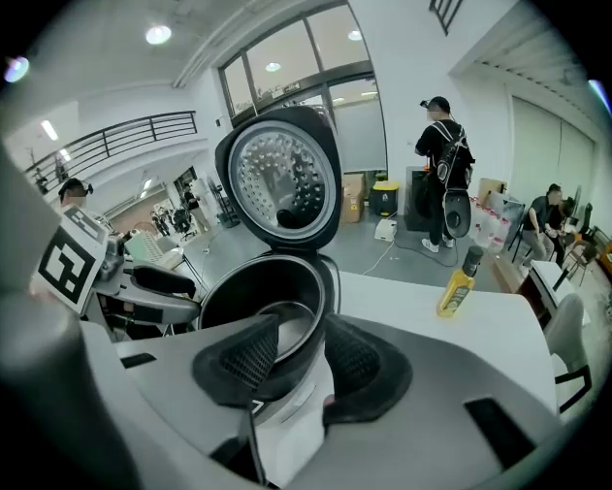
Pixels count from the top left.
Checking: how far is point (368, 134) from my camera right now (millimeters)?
2173 mm
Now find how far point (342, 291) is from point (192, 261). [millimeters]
3072 mm
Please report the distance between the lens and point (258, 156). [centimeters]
23.3 cm
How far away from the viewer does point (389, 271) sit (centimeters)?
142.6 cm
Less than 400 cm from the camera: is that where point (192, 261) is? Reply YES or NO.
YES
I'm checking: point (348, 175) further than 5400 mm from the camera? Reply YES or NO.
NO
